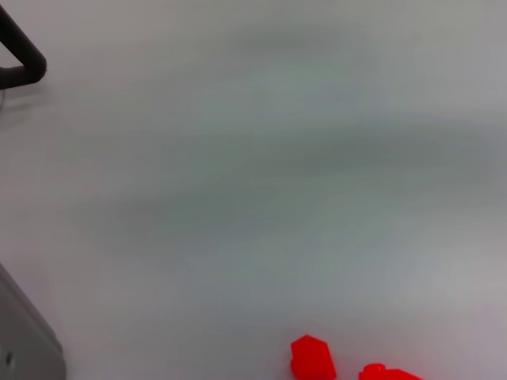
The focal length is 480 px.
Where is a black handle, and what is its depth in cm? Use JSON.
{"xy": [30, 73], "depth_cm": 34.6}
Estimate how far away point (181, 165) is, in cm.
30.2
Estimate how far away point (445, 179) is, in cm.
26.8
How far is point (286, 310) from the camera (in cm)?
22.8
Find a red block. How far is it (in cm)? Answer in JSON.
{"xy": [312, 363], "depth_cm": 19.8}
